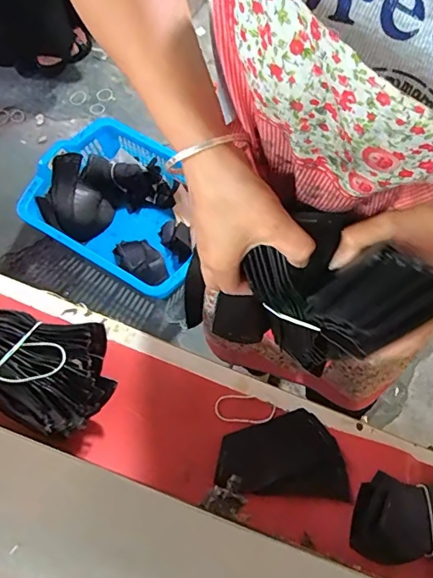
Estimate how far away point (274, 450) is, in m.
0.486
